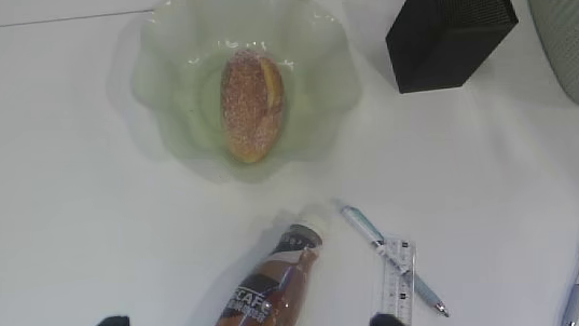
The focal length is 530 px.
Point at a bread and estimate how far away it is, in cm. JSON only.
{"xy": [251, 79], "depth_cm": 49.1}
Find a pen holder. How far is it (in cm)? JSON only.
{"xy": [455, 17], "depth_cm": 47.9}
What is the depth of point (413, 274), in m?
0.506
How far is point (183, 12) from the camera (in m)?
0.532
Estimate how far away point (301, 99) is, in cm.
55.9
